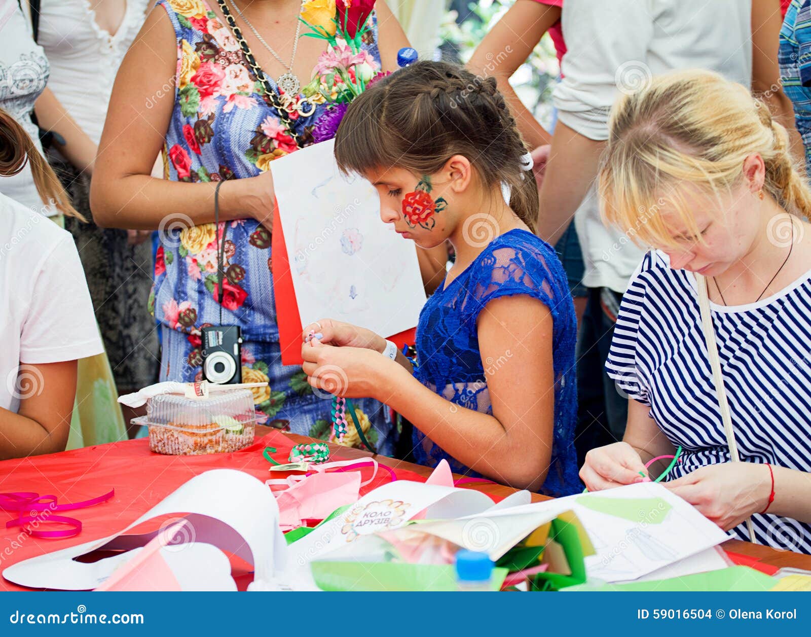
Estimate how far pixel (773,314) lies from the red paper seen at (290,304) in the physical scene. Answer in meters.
approx. 0.7 m
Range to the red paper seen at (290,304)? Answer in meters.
approx. 1.8 m
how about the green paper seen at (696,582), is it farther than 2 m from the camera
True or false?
false
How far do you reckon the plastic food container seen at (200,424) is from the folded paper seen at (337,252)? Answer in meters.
approx. 0.3 m
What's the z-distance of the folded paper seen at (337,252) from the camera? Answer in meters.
approx. 1.9 m
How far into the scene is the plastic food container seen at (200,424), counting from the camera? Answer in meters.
approx. 1.7 m
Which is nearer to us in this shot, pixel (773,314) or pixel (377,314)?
pixel (773,314)
